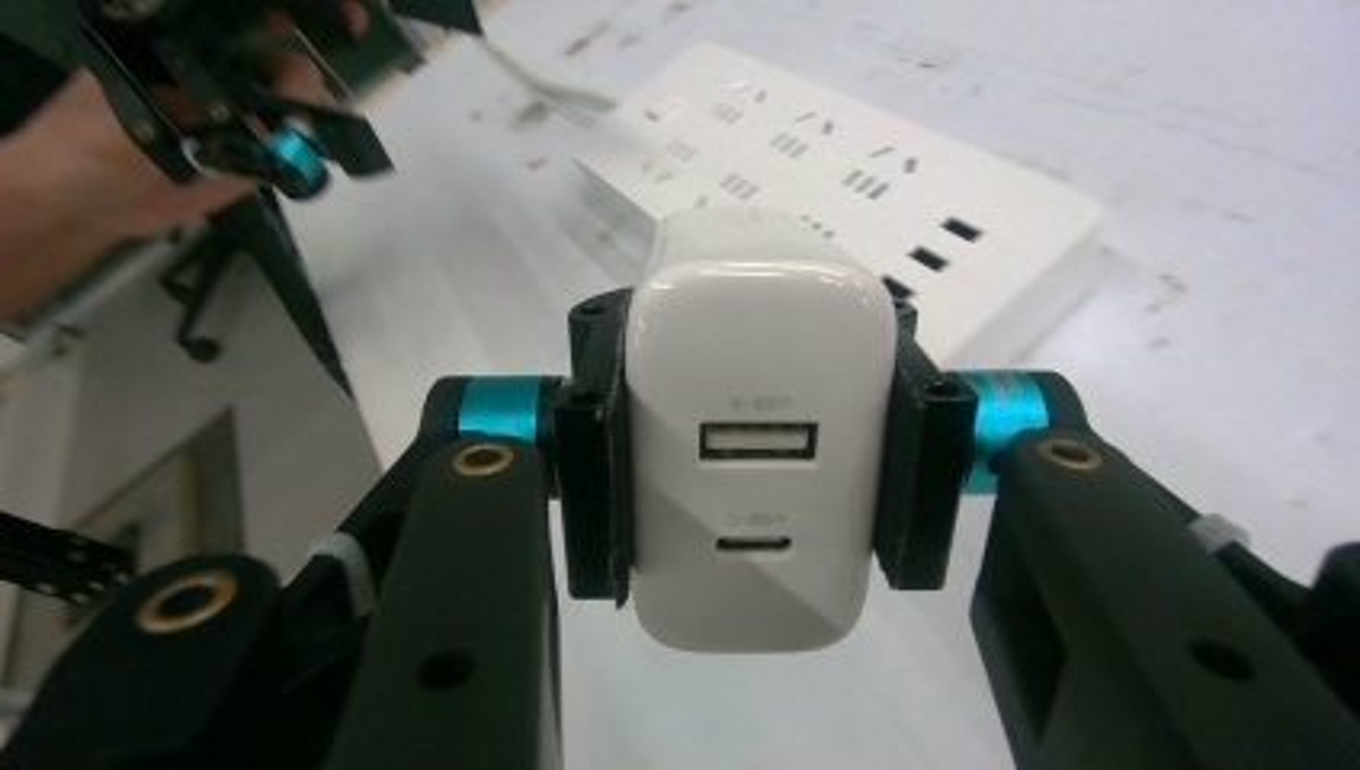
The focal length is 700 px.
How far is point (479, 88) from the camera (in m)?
0.478
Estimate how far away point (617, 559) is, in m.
0.086
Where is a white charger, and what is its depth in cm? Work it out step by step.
Pixel: (761, 319)
Endpoints: (633, 429), (883, 429)
Size in the image = 883 − 633 = 250 px
Actual size ≈ 3.0 cm
Depth = focal length × actual size / size in the image = 700 × 3.0 / 250 = 8.4 cm
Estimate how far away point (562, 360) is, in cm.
29.4
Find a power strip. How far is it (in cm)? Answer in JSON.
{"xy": [729, 136], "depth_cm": 28.3}
